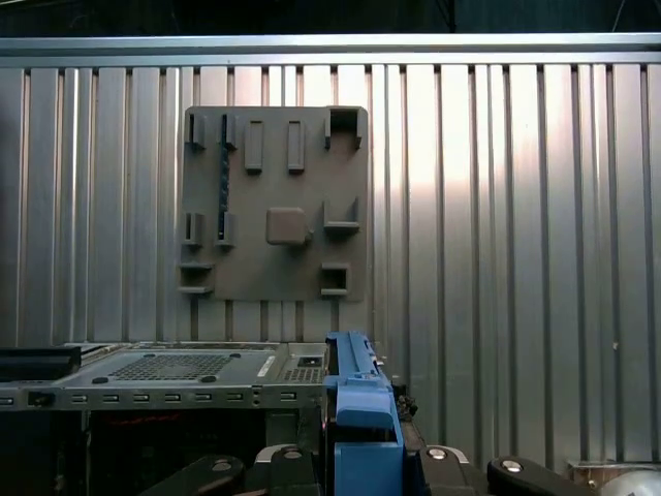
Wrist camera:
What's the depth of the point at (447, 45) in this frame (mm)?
463 millimeters.
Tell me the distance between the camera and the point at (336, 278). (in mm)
434 millimeters.
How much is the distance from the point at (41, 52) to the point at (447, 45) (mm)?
465 millimeters.
